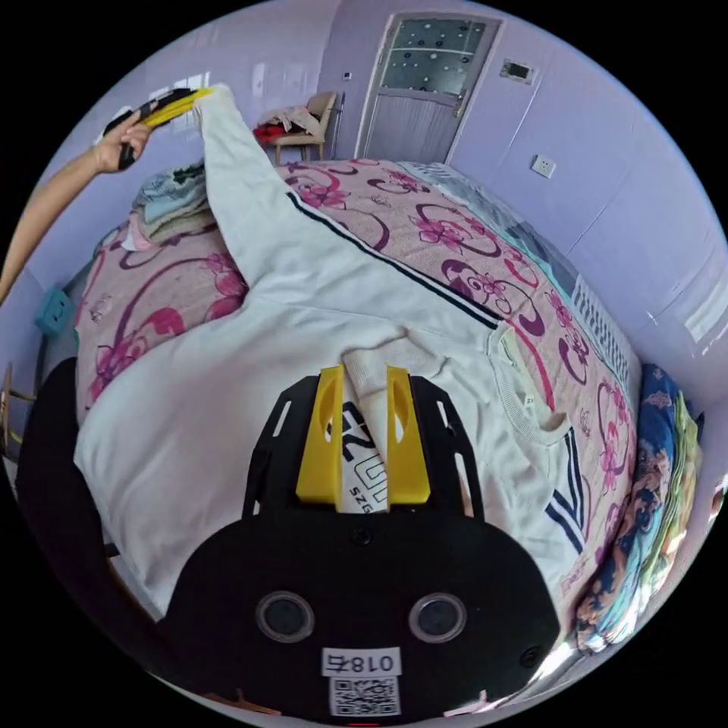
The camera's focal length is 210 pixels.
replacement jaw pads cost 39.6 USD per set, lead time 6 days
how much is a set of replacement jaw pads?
39.6 USD
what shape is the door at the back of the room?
It's a tall rectangle.
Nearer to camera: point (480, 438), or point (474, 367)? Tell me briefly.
Point (480, 438), I think.
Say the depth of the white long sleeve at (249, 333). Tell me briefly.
The camera is 0.195 m from the white long sleeve at (249, 333).
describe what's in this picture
A fisheye view of a white top with dark stripes spread on a floral bed, with a black and yellow gripper holding part of it and a hand at upper left using another yellow-tipped tool on a sleeve.
